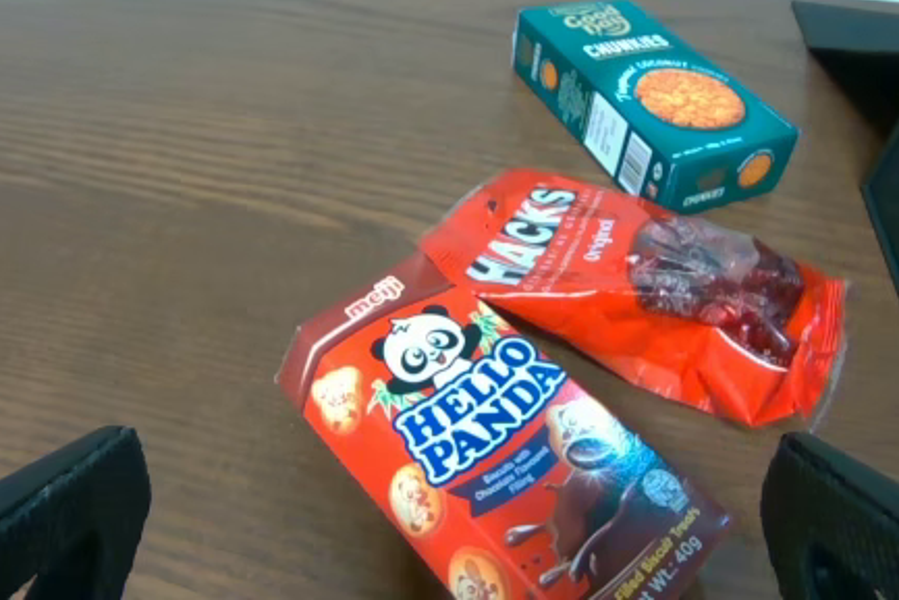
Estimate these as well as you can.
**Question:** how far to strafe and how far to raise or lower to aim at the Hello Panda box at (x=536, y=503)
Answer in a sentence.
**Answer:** Getting the TCP in line with the Hello Panda box at (x=536, y=503) takes 25 mm to the right and 83 mm down.

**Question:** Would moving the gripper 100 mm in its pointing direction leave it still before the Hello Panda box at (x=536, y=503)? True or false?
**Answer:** false

